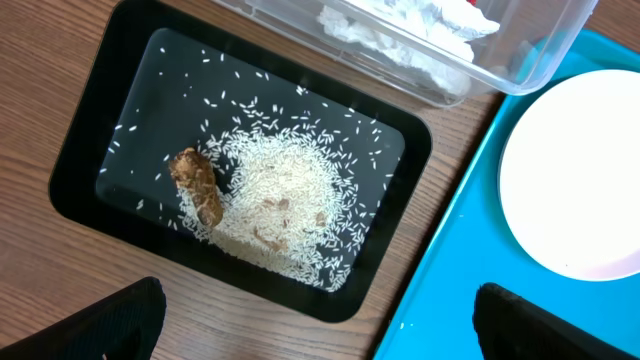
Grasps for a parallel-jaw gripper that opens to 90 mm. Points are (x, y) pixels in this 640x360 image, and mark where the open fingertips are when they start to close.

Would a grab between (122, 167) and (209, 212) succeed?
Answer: No

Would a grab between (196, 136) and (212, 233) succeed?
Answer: Yes

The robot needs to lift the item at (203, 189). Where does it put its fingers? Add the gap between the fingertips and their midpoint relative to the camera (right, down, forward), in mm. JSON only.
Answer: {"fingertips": [[184, 201], [228, 168]], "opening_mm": 50, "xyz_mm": [-100, 4, 284]}

